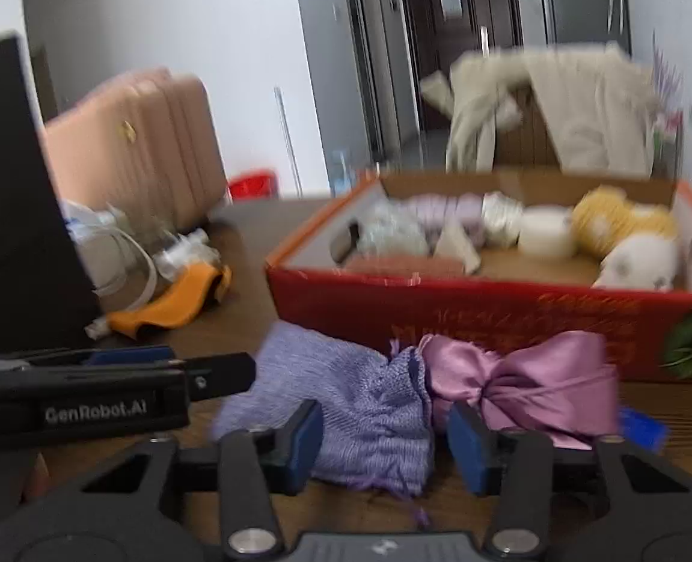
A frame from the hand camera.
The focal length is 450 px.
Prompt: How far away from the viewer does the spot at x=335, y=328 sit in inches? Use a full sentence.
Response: The estimated depth of the spot at x=335, y=328 from the camera is 12 in.

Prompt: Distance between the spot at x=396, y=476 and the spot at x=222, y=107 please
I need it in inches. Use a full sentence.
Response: Measured in 3D, the distance from the spot at x=396, y=476 to the spot at x=222, y=107 is 119 in.

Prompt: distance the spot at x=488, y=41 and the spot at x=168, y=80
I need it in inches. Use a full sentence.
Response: Measured in 3D, the distance from the spot at x=488, y=41 to the spot at x=168, y=80 is 161 in.

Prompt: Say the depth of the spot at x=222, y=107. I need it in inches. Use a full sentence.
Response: The depth of the spot at x=222, y=107 is 110 in.

